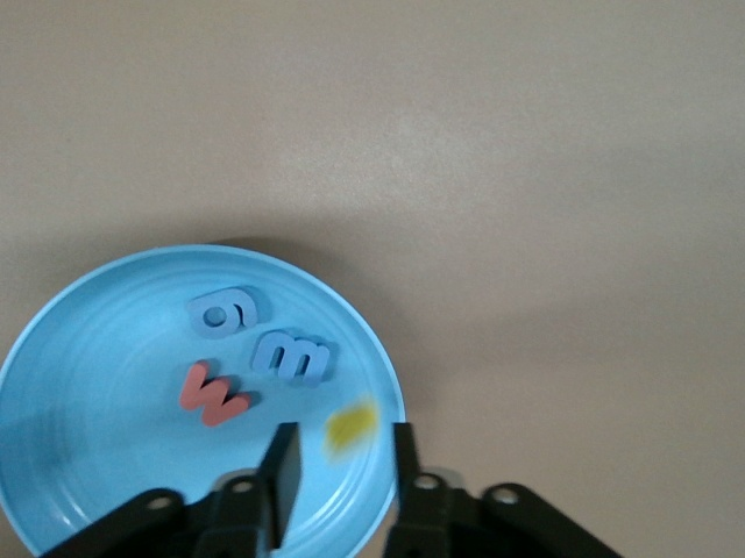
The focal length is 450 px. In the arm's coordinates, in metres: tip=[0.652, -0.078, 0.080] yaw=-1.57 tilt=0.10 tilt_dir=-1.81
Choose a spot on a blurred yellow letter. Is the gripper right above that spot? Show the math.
Blurred yellow letter: pixel (353, 424)
Going straight down, the gripper lands at: (338, 372)
Gap right in the image ≈ 0.007 m
Gap up in the image ≈ -0.030 m
Image right, in the arm's axes = (cos(yaw), sin(yaw)) = (cos(-1.57), sin(-1.57)) = (0.001, -1.000)
Image up, in the arm's axes = (-sin(yaw), cos(yaw)) = (1.000, 0.001)
Move = gap right × image right + gap up × image up = 0.007 × (0.001, -1.000) + (-0.030) × (1.000, 0.001) = (-0.030, -0.007) m
Goal = tip + move = (0.652, -0.078) + (-0.030, -0.007) = (0.622, -0.085) m
Length of the move = √((-0.030)² + (-0.007)²) = 0.031 m
Lined up (within 0.02 m)? 0.031 ≥ 0.02, so no
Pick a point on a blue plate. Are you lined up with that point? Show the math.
Blue plate: pixel (93, 466)
Going straight down, the gripper lands at: (338, 372)
Gap right in the image ≈ -0.129 m
Gap up in the image ≈ -0.046 m
Image right, in the arm's axes = (cos(yaw), sin(yaw)) = (cos(-1.57), sin(-1.57)) = (0.001, -1.000)
Image up, in the arm's axes = (-sin(yaw), cos(yaw)) = (1.000, 0.001)
Move = gap right × image right + gap up × image up = -0.129 × (0.001, -1.000) + (-0.046) × (1.000, 0.001) = (-0.046, 0.129) m
Goal = tip + move = (0.652, -0.078) + (-0.046, 0.129) = (0.606, 0.051) m
Length of the move = √((-0.046)² + 0.129²) = 0.137 m
Lined up (within 0.02 m)? 0.137 ≥ 0.02, so no
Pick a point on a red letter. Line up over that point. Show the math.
Red letter: pixel (211, 395)
Going straight down, the gripper lands at: (338, 372)
Gap right in the image ≈ -0.066 m
Gap up in the image ≈ -0.008 m
Image right, in the arm's axes = (cos(yaw), sin(yaw)) = (cos(-1.57), sin(-1.57)) = (0.001, -1.000)
Image up, in the arm's axes = (-sin(yaw), cos(yaw)) = (1.000, 0.001)
Move = gap right × image right + gap up × image up = -0.066 × (0.001, -1.000) + (-0.008) × (1.000, 0.001) = (-0.008, 0.066) m
Goal = tip + move = (0.652, -0.078) + (-0.008, 0.066) = (0.644, -0.012) m
Length of the move = √((-0.008)² + 0.066²) = 0.066 m
Lined up before moving (within 0.02 m)? 0.066 ≥ 0.02, so no
